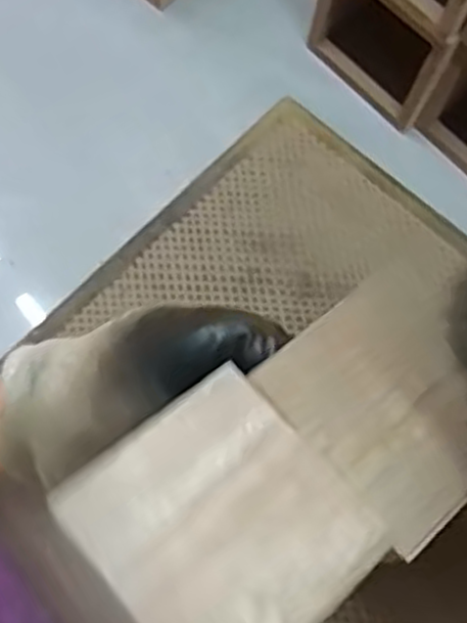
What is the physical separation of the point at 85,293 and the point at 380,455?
201mm

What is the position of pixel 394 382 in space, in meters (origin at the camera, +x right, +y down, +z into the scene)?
(0.064, 0.027, 0.316)

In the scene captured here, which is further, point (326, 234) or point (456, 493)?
point (326, 234)

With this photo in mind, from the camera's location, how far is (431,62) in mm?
429

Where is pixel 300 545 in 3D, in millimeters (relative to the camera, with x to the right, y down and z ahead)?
(23, 80, 275)

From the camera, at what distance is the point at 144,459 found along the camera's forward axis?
11.31 inches

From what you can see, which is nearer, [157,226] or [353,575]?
[353,575]

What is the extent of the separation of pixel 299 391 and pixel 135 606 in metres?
0.10

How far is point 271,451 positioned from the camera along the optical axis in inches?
11.49

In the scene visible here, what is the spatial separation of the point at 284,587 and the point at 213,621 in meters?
0.03

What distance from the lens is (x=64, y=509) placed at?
0.906 feet

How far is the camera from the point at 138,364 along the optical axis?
31.9cm

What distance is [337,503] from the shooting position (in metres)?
0.28

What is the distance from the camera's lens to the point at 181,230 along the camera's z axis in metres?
0.45

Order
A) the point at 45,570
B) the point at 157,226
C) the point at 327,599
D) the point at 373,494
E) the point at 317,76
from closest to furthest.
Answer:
the point at 327,599, the point at 373,494, the point at 45,570, the point at 157,226, the point at 317,76

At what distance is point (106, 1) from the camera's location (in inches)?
20.19

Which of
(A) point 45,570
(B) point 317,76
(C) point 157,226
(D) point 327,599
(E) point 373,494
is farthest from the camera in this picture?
(B) point 317,76

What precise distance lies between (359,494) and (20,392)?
0.14 m

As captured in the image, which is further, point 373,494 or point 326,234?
point 326,234

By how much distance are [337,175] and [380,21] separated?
134mm

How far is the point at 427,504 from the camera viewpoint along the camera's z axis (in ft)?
0.99

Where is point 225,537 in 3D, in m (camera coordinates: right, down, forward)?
(-0.003, 0.078, 0.276)

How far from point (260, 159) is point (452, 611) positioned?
0.864 feet
